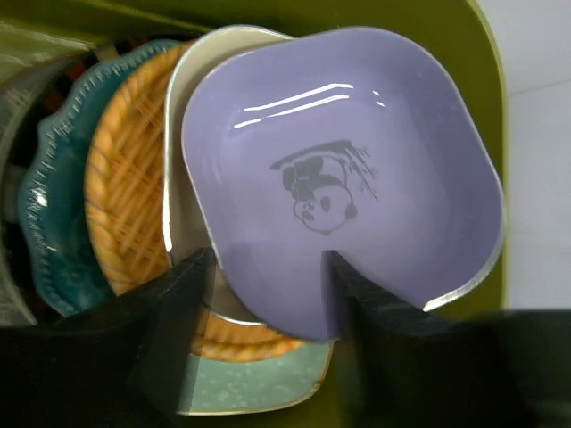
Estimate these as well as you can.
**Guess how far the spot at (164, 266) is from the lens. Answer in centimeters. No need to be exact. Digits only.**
16

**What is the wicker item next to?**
The wicker item is next to a teal dish with a wavy edge.

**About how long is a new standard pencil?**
A new standard pencil is about 19 centimetres long.

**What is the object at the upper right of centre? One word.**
Bowl

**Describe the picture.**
A gripper is over a green container holding a purple dish with a panda design, a woven item and other dishes.

